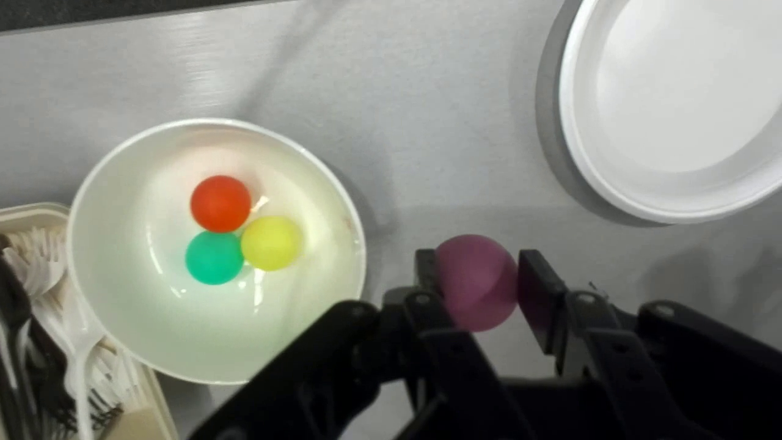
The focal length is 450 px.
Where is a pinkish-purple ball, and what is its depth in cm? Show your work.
Position in the image: (477, 285)
Opposite edges: (472, 234), (485, 331)
Apparent size = √((485 − 472)² + (331 − 234)²) = 98 px
True size ≈ 4.1 cm
Distance from the camera = focal length × true size ÷ apparent size = 450 × 4.1 ÷ 98 = 18.8 cm
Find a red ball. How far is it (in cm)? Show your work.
Position in the image: (220, 203)
Opposite edges: (217, 233), (223, 175)
Apparent size = √((223 − 217)² + (233 − 175)²) = 58 px
True size ≈ 4.0 cm
Distance from the camera = focal length × true size ÷ apparent size = 450 × 4.0 ÷ 58 = 31.0 cm
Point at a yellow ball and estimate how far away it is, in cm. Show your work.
Position in the image: (272, 242)
Opposite edges: (241, 243), (303, 243)
Apparent size = 303 − 241 = 62 px
True size ≈ 4.3 cm
Distance from the camera = focal length × true size ÷ apparent size = 450 × 4.3 ÷ 62 = 31.2 cm
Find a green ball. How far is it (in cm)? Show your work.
Position in the image: (213, 256)
Opposite edges: (185, 256), (243, 261)
Apparent size = √((243 − 185)² + (261 − 256)²) = 58 px
True size ≈ 4.0 cm
Distance from the camera = focal length × true size ÷ apparent size = 450 × 4.0 ÷ 58 = 31.0 cm
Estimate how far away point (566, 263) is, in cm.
38.3
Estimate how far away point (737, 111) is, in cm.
34.3
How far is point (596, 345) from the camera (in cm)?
9.8
